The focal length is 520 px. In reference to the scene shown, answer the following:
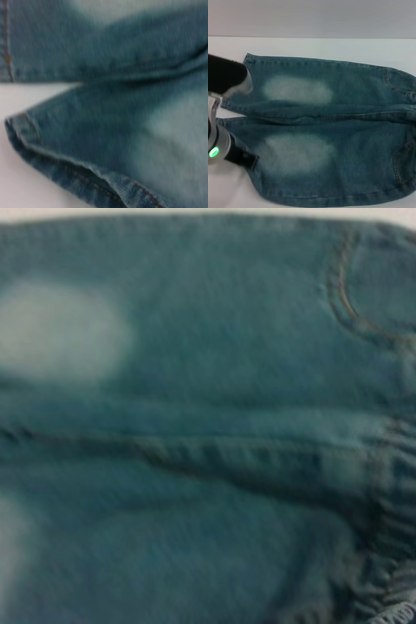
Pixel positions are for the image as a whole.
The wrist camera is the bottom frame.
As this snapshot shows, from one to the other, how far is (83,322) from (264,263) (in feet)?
0.475

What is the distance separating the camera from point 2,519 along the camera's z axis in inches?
12.95

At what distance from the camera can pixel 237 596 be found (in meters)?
0.248

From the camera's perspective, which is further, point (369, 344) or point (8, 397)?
point (8, 397)

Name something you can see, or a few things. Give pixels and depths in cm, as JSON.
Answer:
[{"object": "ruffled waist", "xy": [414, 503], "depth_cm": 22.4}, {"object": "pocket", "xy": [372, 295], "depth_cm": 30.0}]

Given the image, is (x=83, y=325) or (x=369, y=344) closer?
(x=369, y=344)

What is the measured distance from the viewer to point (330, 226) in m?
0.335

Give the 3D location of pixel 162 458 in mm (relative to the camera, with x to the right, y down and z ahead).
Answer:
(-25, 24, 293)

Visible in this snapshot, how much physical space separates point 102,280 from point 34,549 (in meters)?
0.212

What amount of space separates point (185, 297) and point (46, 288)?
0.450ft

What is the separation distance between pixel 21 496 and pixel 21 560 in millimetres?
41

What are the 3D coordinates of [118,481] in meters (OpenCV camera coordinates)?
(-0.051, 0.038, 0.302)

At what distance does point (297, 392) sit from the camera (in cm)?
29.5

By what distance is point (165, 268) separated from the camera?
0.387 meters

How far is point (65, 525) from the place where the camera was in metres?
0.307

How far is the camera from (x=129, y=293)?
1.286 ft

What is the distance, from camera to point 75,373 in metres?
0.378
